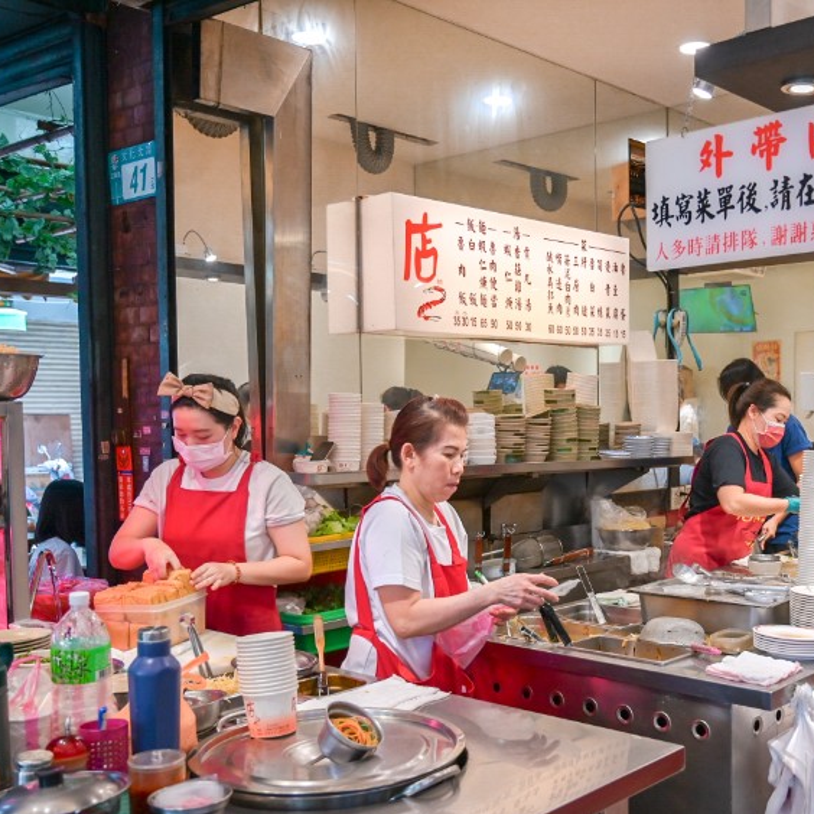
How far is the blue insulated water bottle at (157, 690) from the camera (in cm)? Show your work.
Endpoints: (153, 626), (157, 750)
Physical span ≈ 20.2 cm
Span in the image = √((157 − 153)² + (750 − 626)²) = 124 px
Focal length ≈ 980 px
Depth = focal length × physical span ÷ span in the image = 980 × 20.2 ÷ 124 = 159.6 cm
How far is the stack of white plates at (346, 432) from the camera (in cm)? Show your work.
Endpoints: (344, 392), (344, 471)
Physical span ≈ 35.2 cm
Span in the image = 471 − 392 = 79 px
Depth = focal length × physical span ÷ span in the image = 980 × 35.2 ÷ 79 = 436.7 cm
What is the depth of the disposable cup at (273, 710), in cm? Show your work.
Endpoints: (245, 713), (297, 713)
Physical span ≈ 9.8 cm
Span in the image = 297 − 245 = 52 px
Depth = focal length × physical span ÷ span in the image = 980 × 9.8 ÷ 52 = 184.7 cm
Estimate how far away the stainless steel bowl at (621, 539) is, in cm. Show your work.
Endpoints: (599, 539), (651, 538)
Physical span ≈ 31.0 cm
Span in the image = √((651 − 599)² + (539 − 538)²) = 52 px
Depth = focal length × physical span ÷ span in the image = 980 × 31.0 ÷ 52 = 584.2 cm
